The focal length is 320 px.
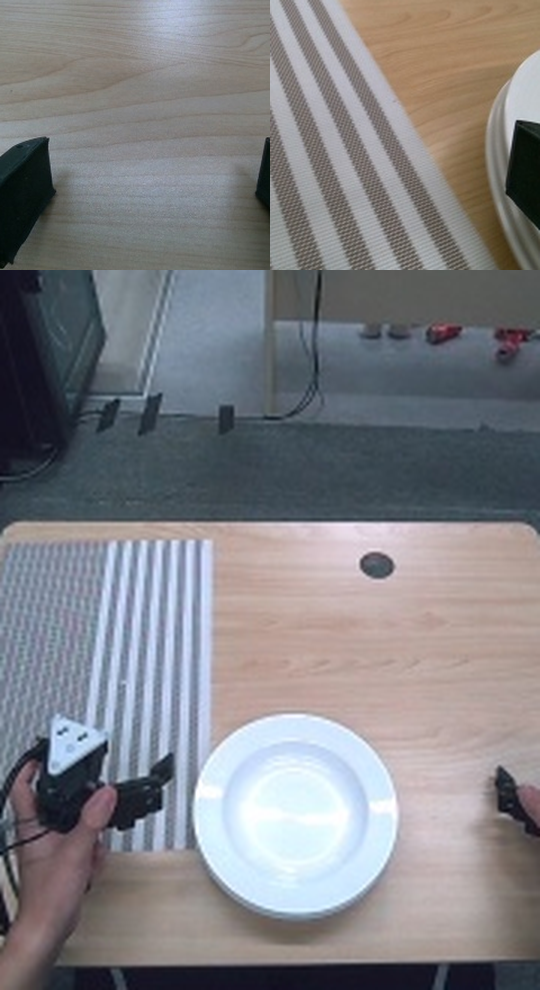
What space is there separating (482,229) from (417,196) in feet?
0.13

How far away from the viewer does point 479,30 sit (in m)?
0.30

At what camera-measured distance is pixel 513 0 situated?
34.7 centimetres

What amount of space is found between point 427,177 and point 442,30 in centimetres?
14.6

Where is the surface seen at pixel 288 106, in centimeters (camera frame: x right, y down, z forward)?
(-7.2, -1.8, 19.2)

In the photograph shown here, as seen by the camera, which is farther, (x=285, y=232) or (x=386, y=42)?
(x=386, y=42)

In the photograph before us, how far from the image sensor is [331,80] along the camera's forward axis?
214mm

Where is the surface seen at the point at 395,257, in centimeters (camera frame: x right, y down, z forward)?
(-0.5, 6.1, 16.3)

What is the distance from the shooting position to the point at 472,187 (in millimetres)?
201

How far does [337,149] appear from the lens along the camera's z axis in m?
0.19

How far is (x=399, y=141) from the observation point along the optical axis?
203 mm

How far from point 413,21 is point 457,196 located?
0.16m

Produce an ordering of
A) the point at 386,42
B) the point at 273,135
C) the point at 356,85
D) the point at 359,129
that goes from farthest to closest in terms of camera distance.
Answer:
the point at 386,42, the point at 356,85, the point at 359,129, the point at 273,135

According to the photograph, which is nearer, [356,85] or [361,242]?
[361,242]

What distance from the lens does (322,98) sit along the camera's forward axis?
203 millimetres

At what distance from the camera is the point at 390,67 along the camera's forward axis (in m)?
0.24

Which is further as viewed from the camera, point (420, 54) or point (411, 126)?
point (420, 54)

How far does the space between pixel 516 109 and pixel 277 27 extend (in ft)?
0.57

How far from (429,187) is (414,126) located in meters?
0.04

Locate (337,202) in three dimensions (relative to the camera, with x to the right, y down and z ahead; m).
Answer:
(-0.036, 0.036, 0.169)

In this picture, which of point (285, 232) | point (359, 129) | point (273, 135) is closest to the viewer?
point (285, 232)

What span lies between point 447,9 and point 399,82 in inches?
4.53

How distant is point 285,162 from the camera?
172 millimetres
